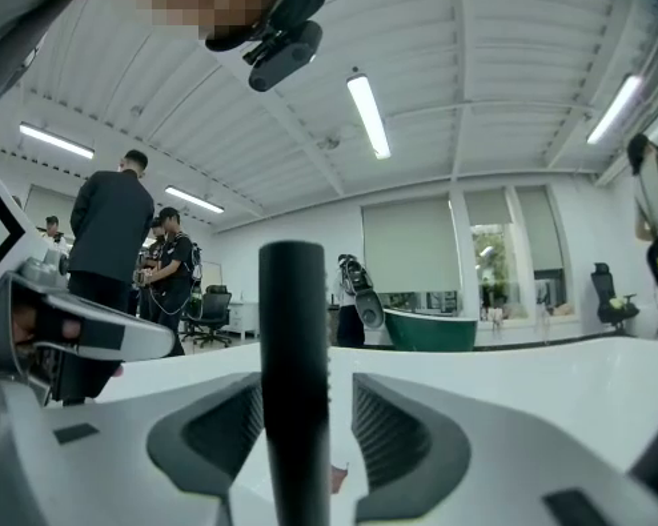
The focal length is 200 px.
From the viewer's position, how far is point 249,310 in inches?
151.62

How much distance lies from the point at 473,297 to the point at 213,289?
15.025 feet

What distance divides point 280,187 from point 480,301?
3885 mm

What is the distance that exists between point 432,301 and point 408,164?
2219 millimetres

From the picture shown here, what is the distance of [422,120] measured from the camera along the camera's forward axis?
2.15 meters

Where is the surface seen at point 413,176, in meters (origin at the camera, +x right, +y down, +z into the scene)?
(1.418, -1.438, 3.147)

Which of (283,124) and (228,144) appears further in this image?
(228,144)

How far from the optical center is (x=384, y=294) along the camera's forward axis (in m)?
3.35

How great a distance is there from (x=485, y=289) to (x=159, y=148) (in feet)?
17.36

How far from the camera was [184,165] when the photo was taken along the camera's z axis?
8.368 ft

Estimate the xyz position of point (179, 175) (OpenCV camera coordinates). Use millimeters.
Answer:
(-2337, -1445, 2564)

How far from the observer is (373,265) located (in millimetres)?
3498

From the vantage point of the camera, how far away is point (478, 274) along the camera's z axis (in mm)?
2805

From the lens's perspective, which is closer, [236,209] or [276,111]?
[276,111]

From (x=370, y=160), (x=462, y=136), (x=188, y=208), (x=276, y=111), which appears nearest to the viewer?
(x=276, y=111)

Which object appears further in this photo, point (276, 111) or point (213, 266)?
point (213, 266)

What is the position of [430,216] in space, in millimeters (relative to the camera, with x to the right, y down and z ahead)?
(1741, -799, 3268)

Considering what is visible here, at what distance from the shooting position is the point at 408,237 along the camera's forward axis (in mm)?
3359

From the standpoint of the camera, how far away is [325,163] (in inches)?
113.18

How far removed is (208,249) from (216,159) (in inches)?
108.32

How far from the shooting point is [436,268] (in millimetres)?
3112

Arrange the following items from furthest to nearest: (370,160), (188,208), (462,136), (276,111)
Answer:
(188,208), (370,160), (462,136), (276,111)

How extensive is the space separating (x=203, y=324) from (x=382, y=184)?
12.552 feet
